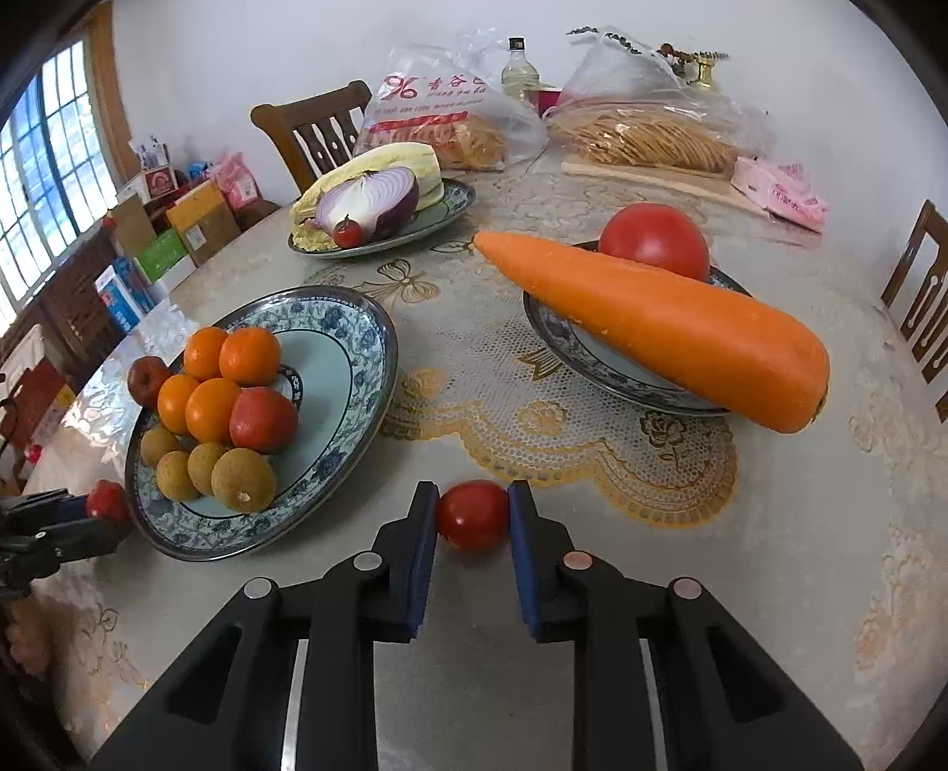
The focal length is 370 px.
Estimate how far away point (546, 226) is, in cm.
27.5
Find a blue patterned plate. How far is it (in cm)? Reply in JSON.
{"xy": [574, 346], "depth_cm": 16.0}
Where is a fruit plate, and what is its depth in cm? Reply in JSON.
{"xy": [337, 338], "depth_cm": 19.0}
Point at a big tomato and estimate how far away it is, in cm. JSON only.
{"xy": [653, 233], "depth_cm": 15.4}
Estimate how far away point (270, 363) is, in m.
0.167
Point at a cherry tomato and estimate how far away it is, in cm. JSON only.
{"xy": [472, 509], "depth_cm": 10.9}
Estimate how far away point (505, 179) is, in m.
0.369
